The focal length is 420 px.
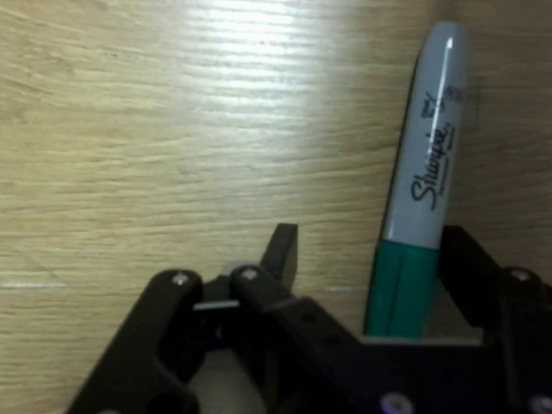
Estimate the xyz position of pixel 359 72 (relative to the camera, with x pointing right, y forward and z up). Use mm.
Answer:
(35, 179, 57)

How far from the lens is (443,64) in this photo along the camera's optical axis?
0.541ft

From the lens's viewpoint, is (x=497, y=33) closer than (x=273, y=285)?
No

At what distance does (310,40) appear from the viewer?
177mm

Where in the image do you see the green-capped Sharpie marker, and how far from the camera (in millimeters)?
(420, 181), 167 millimeters

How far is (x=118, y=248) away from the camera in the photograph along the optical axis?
174mm

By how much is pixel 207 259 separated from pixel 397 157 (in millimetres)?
91

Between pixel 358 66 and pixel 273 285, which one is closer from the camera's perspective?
pixel 273 285

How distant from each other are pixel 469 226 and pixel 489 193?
0.02 meters

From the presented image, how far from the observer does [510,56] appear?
7.21 inches

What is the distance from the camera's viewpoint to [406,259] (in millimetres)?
167

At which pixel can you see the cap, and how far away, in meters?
(404,288), 0.167 meters

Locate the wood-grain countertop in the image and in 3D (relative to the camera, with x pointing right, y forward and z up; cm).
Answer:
(82, 154), at (-7.8, 17.2, 2.1)

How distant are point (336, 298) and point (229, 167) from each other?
0.07 metres

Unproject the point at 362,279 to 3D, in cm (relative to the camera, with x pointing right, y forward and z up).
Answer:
(3.7, 18.1, -3.1)

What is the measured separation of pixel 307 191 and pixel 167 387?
11.1 cm

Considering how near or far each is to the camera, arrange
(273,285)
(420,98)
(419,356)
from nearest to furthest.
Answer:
(419,356)
(273,285)
(420,98)

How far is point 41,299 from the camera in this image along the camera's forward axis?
0.17 m

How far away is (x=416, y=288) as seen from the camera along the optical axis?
0.17 m

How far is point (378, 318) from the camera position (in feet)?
0.56
